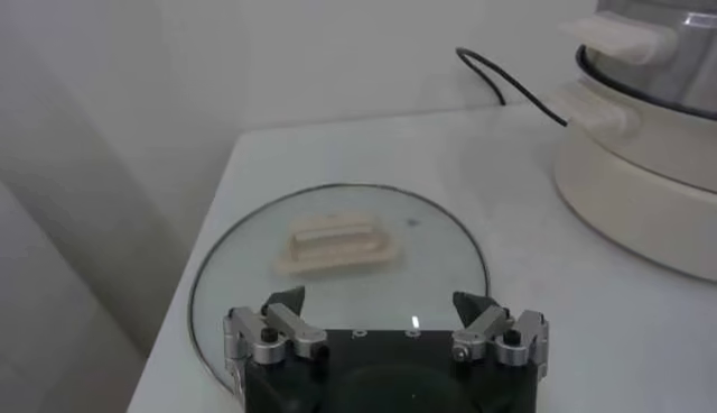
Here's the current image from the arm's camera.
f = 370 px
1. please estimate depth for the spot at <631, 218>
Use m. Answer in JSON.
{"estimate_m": 0.339}
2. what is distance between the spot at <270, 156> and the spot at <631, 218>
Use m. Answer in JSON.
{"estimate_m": 0.443}
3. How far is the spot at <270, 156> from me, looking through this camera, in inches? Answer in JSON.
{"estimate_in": 21.3}
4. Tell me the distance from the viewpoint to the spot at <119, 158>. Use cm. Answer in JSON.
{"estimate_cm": 60.5}
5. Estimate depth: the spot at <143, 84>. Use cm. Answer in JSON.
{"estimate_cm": 54.4}
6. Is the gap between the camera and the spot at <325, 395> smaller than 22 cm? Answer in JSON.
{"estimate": true}
